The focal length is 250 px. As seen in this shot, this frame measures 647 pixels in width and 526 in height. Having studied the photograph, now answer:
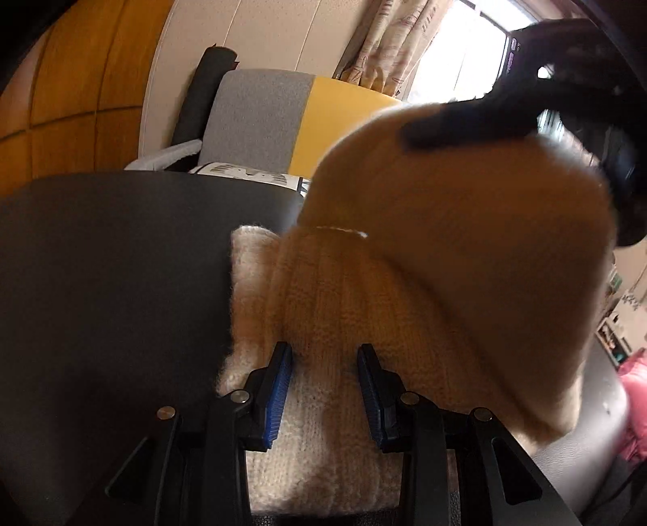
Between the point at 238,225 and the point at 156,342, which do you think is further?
the point at 238,225

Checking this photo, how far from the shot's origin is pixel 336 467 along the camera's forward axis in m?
0.085

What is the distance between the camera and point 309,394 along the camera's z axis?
0.359ft

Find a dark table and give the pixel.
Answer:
(101, 263)

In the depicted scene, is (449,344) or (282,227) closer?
(449,344)

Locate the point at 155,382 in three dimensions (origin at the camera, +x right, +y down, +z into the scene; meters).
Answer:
(-0.097, 0.057, 0.113)

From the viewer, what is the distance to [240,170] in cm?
73.8

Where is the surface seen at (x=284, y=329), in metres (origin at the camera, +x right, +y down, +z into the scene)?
(-0.021, 0.025, 0.134)

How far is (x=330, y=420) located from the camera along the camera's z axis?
0.330 ft

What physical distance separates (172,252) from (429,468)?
251 mm

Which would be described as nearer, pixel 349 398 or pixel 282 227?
pixel 349 398

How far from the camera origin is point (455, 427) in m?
0.065

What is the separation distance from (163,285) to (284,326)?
0.118 meters

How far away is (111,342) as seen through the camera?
12.0 centimetres

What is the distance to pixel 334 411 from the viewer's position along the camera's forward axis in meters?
0.104

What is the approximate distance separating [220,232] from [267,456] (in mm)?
238

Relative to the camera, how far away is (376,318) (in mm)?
137

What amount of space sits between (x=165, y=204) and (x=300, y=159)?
0.713m
